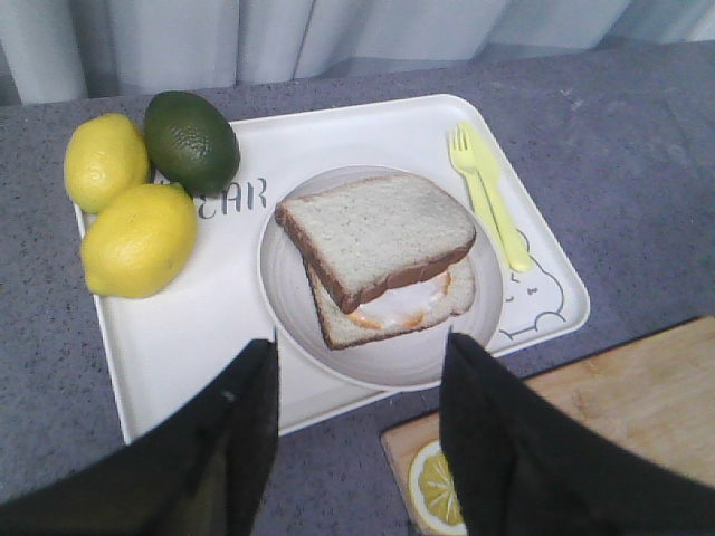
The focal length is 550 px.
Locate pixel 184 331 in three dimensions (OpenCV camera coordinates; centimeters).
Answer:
(-12.2, 6.2, 38.6)

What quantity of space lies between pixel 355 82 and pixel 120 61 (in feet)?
0.71

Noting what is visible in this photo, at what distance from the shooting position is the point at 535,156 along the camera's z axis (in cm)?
56.3

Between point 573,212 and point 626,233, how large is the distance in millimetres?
56

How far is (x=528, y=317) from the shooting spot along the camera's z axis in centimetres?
46.4

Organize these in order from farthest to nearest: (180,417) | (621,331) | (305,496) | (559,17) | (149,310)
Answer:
1. (559,17)
2. (621,331)
3. (149,310)
4. (305,496)
5. (180,417)

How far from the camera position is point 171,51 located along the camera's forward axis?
0.47m

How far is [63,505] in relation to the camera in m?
0.06

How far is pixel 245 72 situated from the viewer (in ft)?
1.71

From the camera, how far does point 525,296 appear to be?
47.3cm

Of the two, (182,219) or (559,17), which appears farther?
(559,17)

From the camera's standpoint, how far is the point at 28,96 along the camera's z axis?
449 mm

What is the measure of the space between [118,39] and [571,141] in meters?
0.45

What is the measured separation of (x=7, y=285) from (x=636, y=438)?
465 mm

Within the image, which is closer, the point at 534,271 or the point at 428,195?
the point at 428,195

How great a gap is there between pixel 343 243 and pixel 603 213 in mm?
295

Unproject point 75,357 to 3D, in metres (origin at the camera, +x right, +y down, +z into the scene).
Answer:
(-0.185, 0.075, 0.361)

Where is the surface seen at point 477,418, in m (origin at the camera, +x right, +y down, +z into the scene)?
(0.020, 0.030, 0.093)

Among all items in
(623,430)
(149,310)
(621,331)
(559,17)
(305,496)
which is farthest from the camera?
(559,17)

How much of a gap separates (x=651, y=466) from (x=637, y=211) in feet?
1.81

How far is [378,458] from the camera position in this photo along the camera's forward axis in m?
0.38

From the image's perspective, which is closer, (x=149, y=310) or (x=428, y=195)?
(x=149, y=310)

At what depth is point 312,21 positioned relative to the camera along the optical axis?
492 mm
